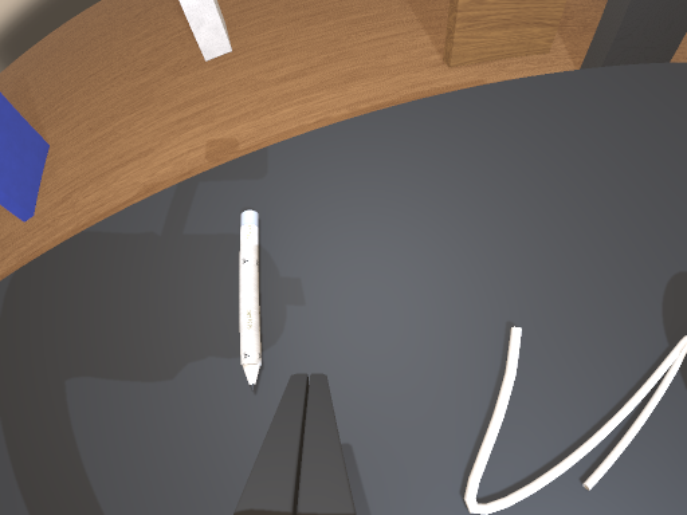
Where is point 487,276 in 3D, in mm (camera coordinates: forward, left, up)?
(202, -88, -12)

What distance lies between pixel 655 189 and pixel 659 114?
0.129 meters

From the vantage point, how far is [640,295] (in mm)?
183

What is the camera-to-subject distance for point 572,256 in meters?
0.201

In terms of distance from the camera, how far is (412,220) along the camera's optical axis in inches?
8.74

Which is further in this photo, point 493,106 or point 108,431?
point 493,106

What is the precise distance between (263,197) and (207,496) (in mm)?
201

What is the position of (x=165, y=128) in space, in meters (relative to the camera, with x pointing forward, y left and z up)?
(1.285, 0.754, 0.549)

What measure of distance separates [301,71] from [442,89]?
0.587 metres

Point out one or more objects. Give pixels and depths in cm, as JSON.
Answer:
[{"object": "marker", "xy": [250, 297], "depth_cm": 19.9}]

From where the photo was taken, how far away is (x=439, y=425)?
0.171 metres

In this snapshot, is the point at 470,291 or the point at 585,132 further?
the point at 585,132

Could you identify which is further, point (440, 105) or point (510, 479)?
point (440, 105)

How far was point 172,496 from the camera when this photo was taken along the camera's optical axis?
162 mm

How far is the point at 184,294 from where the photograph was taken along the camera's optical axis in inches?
8.50

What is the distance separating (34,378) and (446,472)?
315 mm

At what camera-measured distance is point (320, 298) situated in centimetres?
20.7

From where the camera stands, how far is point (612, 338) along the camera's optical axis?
17.5cm
